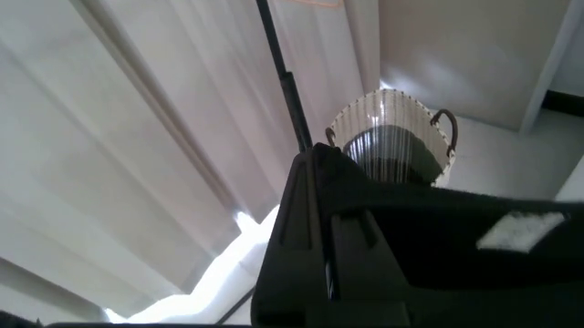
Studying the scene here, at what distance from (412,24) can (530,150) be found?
2.516ft

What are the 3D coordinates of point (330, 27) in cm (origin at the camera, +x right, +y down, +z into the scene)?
(15.9, -55.0, 117.6)

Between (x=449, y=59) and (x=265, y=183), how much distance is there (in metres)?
1.024

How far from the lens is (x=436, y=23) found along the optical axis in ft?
4.337

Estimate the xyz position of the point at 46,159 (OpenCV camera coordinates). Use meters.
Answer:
(-0.607, -0.016, 0.733)

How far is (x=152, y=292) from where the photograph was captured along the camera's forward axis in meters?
1.107

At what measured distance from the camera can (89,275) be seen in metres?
0.942

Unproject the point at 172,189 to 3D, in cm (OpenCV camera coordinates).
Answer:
(-39.6, 7.7, 99.4)

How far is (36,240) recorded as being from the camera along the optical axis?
802 millimetres

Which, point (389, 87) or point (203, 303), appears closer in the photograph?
point (203, 303)

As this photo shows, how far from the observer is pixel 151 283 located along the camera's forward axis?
42.59 inches

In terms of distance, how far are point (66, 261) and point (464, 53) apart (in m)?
1.703

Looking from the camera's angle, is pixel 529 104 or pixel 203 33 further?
pixel 529 104

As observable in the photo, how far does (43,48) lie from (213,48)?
404 mm

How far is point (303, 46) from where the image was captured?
1113mm

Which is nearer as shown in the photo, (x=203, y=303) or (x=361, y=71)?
(x=203, y=303)

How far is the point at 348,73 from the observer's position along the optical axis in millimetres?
1340

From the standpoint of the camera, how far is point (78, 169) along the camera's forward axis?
0.784 meters

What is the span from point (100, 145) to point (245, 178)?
0.522m

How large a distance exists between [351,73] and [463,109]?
60.5 cm

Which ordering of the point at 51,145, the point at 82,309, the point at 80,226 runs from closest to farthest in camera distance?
the point at 51,145, the point at 80,226, the point at 82,309

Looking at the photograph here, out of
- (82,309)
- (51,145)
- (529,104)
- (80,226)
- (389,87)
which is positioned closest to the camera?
(51,145)

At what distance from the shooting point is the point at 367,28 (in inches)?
52.33
